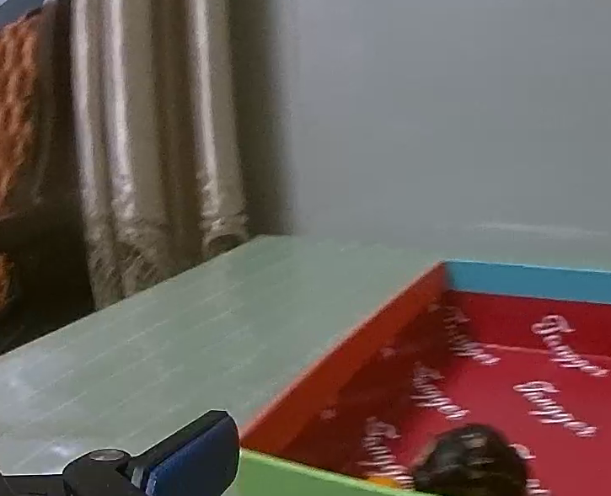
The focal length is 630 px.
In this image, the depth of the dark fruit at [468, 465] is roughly 210 mm.
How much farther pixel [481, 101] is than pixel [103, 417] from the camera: 279 mm.
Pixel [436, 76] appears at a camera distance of 653 mm.
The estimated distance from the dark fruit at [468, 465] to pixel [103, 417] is 229 mm.
